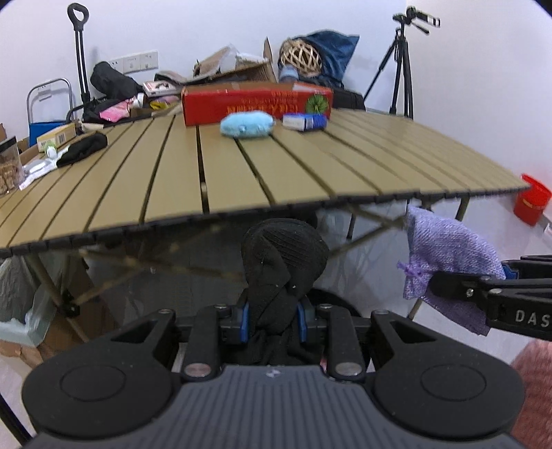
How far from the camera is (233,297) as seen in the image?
0.765 m

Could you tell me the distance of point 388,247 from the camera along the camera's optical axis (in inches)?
38.33

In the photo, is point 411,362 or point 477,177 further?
point 477,177

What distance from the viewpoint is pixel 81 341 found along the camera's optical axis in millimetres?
377

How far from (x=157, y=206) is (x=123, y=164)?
0.159m

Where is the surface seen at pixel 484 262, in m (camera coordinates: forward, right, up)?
(0.131, 0.143, -0.021)

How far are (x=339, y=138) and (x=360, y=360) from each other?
0.430 meters

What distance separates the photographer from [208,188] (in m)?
0.255

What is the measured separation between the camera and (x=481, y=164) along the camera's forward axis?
432 mm

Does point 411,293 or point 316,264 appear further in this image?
point 411,293

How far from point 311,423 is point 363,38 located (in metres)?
1.631

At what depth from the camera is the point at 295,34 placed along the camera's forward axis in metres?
1.020

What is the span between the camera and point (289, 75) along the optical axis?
0.806 metres

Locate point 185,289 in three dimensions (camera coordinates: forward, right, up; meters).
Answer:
(0.776, -0.282, -0.186)

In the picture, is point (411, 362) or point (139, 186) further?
point (139, 186)

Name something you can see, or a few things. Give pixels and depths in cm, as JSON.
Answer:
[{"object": "blue plush", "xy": [247, 124], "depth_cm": 37.7}, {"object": "slat table", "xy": [241, 172], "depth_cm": 28.7}, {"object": "bare white wall", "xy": [206, 27], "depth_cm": 89.5}]

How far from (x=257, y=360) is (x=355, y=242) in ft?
1.164

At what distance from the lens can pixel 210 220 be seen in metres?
0.218
